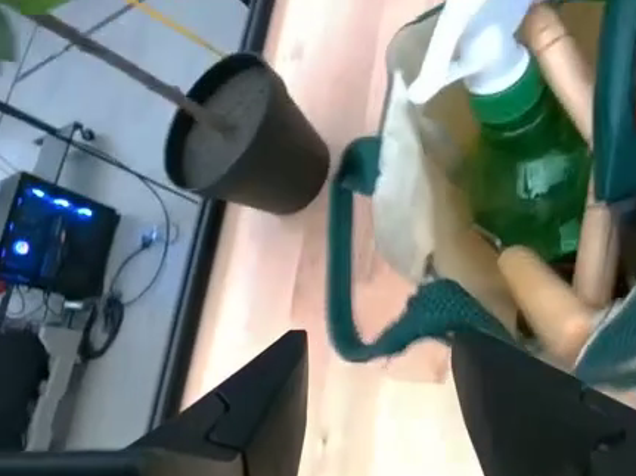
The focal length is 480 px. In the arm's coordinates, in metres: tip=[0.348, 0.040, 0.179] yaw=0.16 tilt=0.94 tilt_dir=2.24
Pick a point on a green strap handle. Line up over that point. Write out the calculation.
Green strap handle: pixel (443, 310)
Going straight down, the gripper lands at: (552, 421)
Gap right in the image ≈ -0.001 m
Gap up in the image ≈ 0.021 m
Image right, in the arm's axes = (cos(yaw), sin(yaw)) = (cos(0.16), sin(0.16)) = (0.987, 0.159)
Image up, in the arm's axes = (-sin(yaw), cos(yaw)) = (-0.159, 0.987)
Move = gap right × image right + gap up × image up = -0.001 × (0.987, 0.159) + 0.021 × (-0.159, 0.987) = (-0.004, 0.021) m
Target = tip + move = (0.348, 0.040) + (-0.004, 0.021) = (0.344, 0.061) m
Distance to move = √((-0.004)² + 0.021²) = 0.021 m
Lined up to begin with (within 0.02 m)? 0.021 ≥ 0.02, so no
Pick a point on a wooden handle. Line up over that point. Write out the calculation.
Wooden handle: pixel (558, 316)
Going straight down, the gripper lands at: (552, 421)
Gap right in the image ≈ 0.028 m
Gap up in the image ≈ 0.024 m
Image right, in the arm's axes = (cos(yaw), sin(yaw)) = (cos(0.16), sin(0.16)) = (0.987, 0.159)
Image up, in the arm's axes = (-sin(yaw), cos(yaw)) = (-0.159, 0.987)
Move = gap right × image right + gap up × image up = 0.028 × (0.987, 0.159) + 0.024 × (-0.159, 0.987) = (0.024, 0.028) m
Target = tip + move = (0.348, 0.040) + (0.024, 0.028) = (0.372, 0.068) m
Distance to move = √(0.024² + 0.028²) = 0.037 m
Lined up to begin with (within 0.02 m)? 0.037 ≥ 0.02, so no
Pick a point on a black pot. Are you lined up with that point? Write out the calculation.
Black pot: pixel (257, 165)
Going straight down, the gripper lands at: (552, 421)
Gap right in the image ≈ -0.155 m
Gap up in the image ≈ 0.183 m
Image right, in the arm's axes = (cos(yaw), sin(yaw)) = (cos(0.16), sin(0.16)) = (0.987, 0.159)
Image up, in the arm's axes = (-sin(yaw), cos(yaw)) = (-0.159, 0.987)
Move = gap right × image right + gap up × image up = -0.155 × (0.987, 0.159) + 0.183 × (-0.159, 0.987) = (-0.182, 0.156) m
Target = tip + move = (0.348, 0.040) + (-0.182, 0.156) = (0.166, 0.196) m
Distance to move = √((-0.182)² + 0.156²) = 0.240 m
Lined up (within 0.02 m)? 0.240 ≥ 0.02, so no
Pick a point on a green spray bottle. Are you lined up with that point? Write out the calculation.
Green spray bottle: pixel (526, 174)
Going straight down, the gripper lands at: (552, 421)
Gap right in the image ≈ 0.024 m (measured in the arm's xy plane; from this camera angle, the point appears left of the landing spot)
Gap up in the image ≈ 0.095 m
Image right, in the arm's axes = (cos(yaw), sin(yaw)) = (cos(0.16), sin(0.16)) = (0.987, 0.159)
Image up, in the arm's axes = (-sin(yaw), cos(yaw)) = (-0.159, 0.987)
Move = gap right × image right + gap up × image up = 0.024 × (0.987, 0.159) + 0.095 × (-0.159, 0.987) = (0.009, 0.098) m
Target = tip + move = (0.348, 0.040) + (0.009, 0.098) = (0.357, 0.138) m
Distance to move = √(0.009² + 0.098²) = 0.098 m
Lined up (within 0.02 m)? 0.098 ≥ 0.02, so no
